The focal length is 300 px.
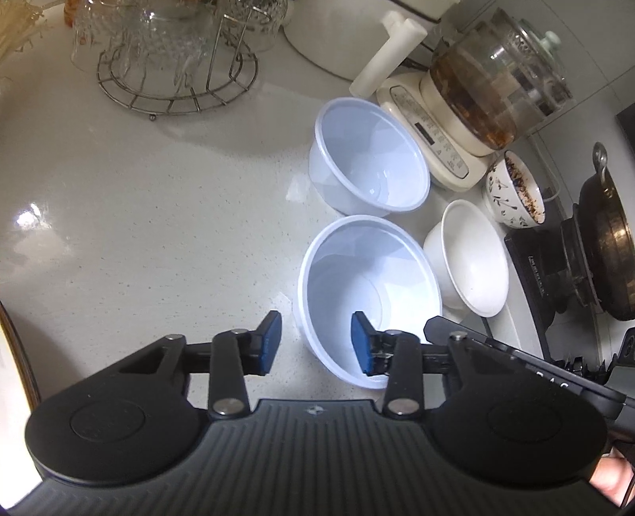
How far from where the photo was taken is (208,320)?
0.597 ft

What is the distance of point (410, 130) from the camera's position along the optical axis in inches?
11.51

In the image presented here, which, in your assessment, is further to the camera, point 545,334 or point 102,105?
point 545,334

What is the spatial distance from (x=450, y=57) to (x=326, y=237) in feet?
0.987

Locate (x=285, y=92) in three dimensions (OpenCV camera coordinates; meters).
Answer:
(-0.033, -0.162, 0.277)

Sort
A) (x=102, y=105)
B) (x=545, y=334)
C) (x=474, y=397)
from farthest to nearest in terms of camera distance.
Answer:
(x=545, y=334), (x=102, y=105), (x=474, y=397)

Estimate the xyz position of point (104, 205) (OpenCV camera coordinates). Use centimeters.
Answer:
(-14.9, -3.1, 16.9)

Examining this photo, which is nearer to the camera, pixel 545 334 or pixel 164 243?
pixel 164 243

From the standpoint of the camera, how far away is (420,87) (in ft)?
1.136

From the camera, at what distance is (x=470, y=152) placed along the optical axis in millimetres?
341

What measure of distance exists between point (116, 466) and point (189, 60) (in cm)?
22.1

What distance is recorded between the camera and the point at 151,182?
0.190m

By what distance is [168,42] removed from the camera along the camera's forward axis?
0.145 meters

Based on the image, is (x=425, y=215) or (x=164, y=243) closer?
(x=164, y=243)

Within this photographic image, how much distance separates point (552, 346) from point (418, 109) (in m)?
0.476

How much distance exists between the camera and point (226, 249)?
0.203 m

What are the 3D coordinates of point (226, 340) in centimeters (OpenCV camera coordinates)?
(-3.1, 3.1, 9.6)

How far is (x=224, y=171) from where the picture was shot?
22.1 centimetres

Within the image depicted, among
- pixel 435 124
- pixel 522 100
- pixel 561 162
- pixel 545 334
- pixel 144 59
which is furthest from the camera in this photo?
pixel 561 162

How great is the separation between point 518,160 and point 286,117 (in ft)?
1.210

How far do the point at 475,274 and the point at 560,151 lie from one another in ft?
2.223

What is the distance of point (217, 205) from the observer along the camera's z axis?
0.687 ft

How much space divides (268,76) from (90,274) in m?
0.253
